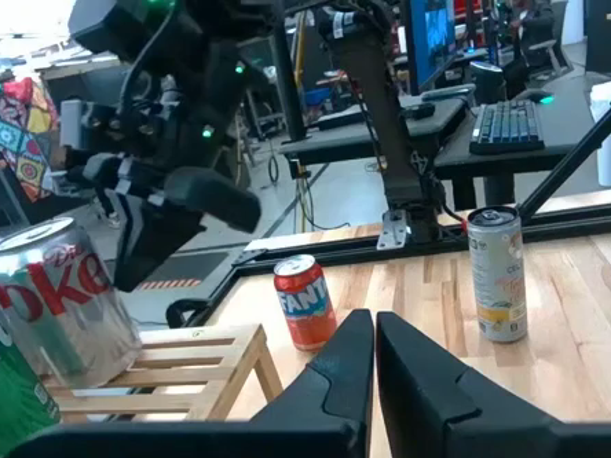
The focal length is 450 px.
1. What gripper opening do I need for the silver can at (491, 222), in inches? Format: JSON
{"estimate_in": 2.1}
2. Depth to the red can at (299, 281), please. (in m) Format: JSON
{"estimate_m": 0.553}
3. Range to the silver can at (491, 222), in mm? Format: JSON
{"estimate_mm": 481}
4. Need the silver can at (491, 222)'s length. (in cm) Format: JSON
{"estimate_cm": 16.0}
